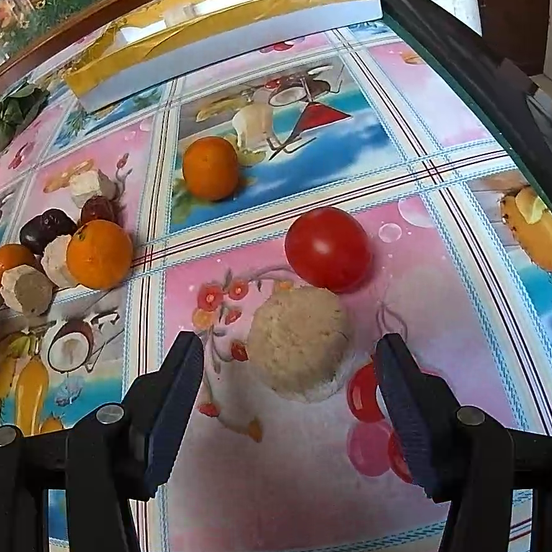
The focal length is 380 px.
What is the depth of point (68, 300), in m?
0.183
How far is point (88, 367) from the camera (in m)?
0.154
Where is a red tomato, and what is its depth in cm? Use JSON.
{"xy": [329, 253], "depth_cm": 13.0}
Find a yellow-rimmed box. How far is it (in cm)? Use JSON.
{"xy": [212, 20], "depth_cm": 26.3}
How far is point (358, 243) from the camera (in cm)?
13.1
